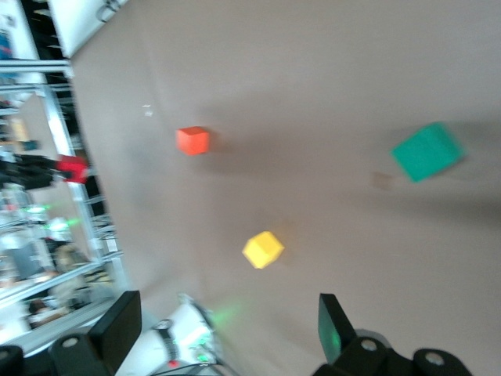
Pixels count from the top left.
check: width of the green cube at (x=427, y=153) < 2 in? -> no
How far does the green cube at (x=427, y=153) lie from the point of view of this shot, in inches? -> Roughly 13.2 in.
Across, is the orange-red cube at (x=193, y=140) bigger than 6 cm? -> yes
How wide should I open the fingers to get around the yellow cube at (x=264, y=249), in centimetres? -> I'd put it at 7.6 cm.
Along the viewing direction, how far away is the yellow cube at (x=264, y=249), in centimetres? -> About 62.2 cm from the camera.
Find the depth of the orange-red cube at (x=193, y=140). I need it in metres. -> Maybe 0.696 m.
